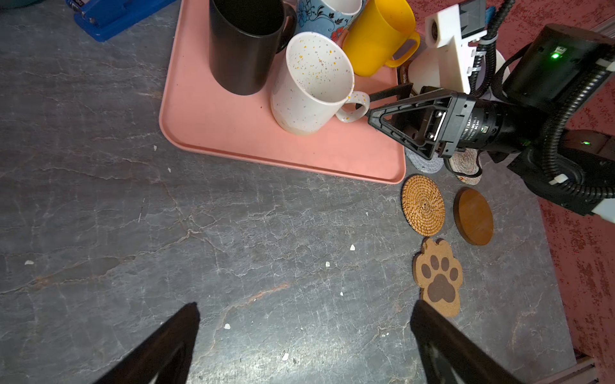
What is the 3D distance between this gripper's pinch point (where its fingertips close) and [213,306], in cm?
19.8

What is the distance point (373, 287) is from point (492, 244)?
1.077 feet

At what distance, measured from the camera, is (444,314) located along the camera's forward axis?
367 millimetres

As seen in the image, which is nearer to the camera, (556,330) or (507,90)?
(507,90)

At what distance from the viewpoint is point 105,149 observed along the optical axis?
0.779ft

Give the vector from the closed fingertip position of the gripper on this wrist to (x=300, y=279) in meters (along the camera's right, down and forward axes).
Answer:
(-0.006, 0.061, 0.196)

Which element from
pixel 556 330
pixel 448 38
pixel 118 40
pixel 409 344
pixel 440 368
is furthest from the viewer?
pixel 556 330

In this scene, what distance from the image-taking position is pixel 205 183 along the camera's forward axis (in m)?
0.269

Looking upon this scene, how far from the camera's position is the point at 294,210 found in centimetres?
30.7

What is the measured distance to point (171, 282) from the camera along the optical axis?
0.236m

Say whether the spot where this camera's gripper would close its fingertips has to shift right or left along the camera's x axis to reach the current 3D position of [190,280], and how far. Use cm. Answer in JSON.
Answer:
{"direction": "left", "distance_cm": 12.7}

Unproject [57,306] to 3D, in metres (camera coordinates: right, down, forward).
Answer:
(-0.227, 0.099, 0.199)

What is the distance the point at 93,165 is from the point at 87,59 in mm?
120

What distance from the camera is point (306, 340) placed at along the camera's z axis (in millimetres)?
277

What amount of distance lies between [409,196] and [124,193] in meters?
0.416

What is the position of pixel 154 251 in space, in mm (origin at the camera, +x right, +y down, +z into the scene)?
(-164, 62, 235)

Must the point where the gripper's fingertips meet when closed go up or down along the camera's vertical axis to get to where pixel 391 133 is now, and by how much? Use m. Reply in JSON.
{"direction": "up", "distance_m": 0.110}

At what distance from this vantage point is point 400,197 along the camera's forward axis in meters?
0.391

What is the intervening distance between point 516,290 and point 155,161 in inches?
27.62

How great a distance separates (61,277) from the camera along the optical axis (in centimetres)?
20.4

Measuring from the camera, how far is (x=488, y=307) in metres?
0.421

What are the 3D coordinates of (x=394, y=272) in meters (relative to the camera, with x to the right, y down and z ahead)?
(0.144, 0.125, 0.352)

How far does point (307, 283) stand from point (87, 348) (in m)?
0.226

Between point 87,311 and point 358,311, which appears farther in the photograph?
point 358,311

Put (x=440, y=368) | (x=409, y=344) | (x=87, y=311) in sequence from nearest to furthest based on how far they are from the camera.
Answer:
(x=440, y=368) → (x=87, y=311) → (x=409, y=344)

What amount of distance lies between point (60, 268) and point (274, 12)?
336 millimetres

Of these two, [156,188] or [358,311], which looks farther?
[358,311]
